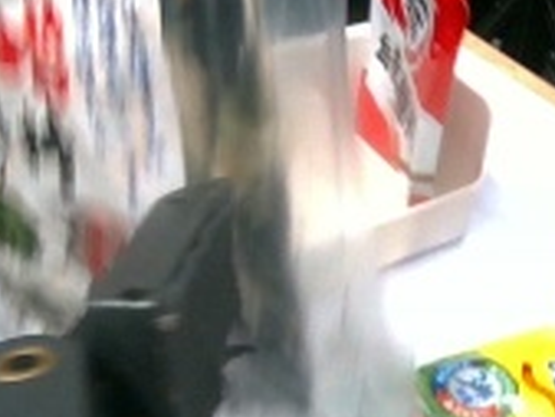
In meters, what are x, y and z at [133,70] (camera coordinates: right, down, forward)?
(-0.031, -0.030, 0.158)

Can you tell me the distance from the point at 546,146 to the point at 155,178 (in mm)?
438

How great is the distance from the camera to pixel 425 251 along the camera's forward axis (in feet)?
1.468

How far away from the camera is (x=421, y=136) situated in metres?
0.374

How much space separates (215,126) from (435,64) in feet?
0.731

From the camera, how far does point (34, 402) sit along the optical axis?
2.49 inches

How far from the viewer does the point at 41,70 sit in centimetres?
17.2

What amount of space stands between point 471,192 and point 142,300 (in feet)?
1.207

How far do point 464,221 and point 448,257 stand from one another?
0.025 metres

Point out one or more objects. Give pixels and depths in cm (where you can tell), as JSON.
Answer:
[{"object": "white tray", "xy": [444, 162]}, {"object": "bag", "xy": [54, 41], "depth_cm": 16.6}]

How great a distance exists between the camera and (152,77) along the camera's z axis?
0.156 m

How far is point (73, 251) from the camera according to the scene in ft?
0.646

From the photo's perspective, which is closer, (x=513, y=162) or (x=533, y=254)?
(x=533, y=254)

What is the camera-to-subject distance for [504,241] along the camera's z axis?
452 millimetres

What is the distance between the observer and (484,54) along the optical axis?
0.682 metres

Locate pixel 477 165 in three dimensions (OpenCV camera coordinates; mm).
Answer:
(122, -26, 426)

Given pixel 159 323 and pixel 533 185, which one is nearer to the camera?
pixel 159 323

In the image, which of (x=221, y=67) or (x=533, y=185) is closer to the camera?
(x=221, y=67)
